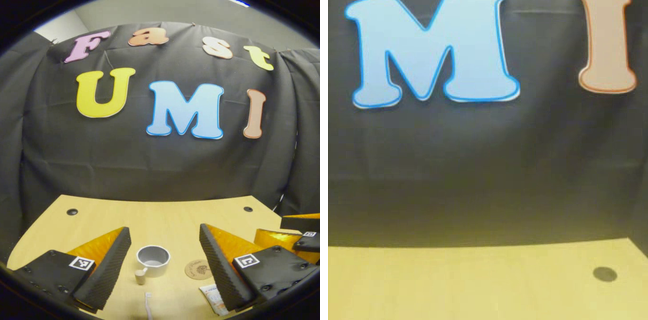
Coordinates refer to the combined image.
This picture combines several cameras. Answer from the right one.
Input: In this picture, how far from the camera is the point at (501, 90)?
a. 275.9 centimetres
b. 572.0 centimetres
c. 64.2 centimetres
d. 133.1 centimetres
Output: c.
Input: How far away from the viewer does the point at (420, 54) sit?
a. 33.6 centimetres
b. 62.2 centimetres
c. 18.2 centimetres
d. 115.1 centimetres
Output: b.
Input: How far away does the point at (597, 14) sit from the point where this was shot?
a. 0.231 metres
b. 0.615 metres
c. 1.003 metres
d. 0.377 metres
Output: b.
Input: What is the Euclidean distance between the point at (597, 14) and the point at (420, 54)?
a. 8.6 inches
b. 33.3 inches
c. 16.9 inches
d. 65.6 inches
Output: c.
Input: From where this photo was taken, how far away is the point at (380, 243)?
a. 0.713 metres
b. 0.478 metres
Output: a.
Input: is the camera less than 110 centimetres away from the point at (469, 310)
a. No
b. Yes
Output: b.
